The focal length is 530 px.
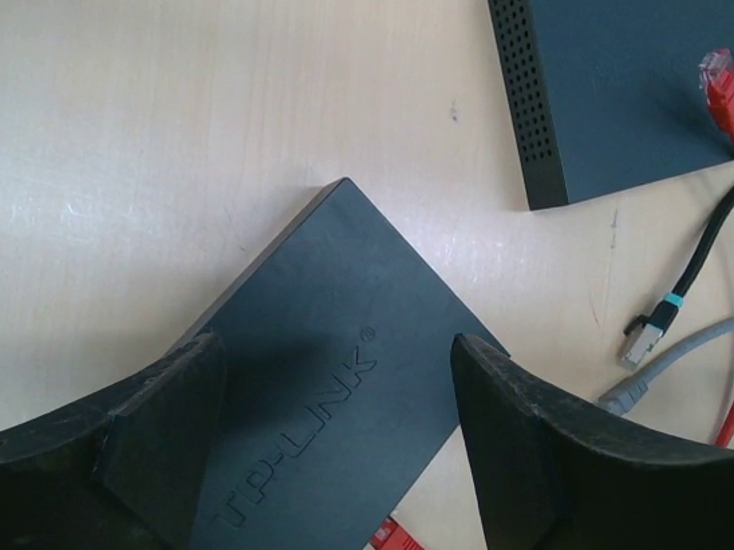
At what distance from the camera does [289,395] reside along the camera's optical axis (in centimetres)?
17.8

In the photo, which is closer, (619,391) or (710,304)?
(619,391)

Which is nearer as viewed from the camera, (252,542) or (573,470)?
(573,470)

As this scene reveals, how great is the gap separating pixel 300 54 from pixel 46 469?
0.176m

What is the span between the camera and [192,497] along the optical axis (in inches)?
4.79

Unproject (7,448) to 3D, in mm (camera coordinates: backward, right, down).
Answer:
(-71, -50, 24)

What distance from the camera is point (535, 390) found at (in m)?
0.098

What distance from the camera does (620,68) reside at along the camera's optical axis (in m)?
0.230

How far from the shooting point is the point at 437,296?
0.199 m

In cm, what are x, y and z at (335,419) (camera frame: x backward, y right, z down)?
(-18.5, -1.1, 5.1)

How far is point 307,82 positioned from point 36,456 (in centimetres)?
17.0

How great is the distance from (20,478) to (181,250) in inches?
5.21

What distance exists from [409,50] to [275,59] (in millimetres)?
57

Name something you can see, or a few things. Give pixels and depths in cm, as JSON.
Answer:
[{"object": "red plug", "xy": [398, 546], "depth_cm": 21.0}]

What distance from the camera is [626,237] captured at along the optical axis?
0.266m

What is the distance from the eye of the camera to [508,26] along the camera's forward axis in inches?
8.89

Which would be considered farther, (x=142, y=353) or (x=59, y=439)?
(x=142, y=353)

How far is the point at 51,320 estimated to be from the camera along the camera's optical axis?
0.171 meters
